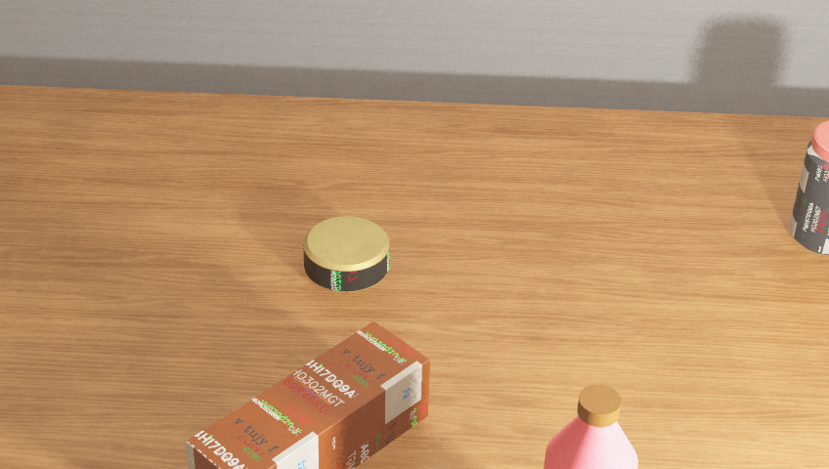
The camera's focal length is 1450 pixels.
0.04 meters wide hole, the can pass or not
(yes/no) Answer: No
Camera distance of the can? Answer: Approx. 1.41 meters
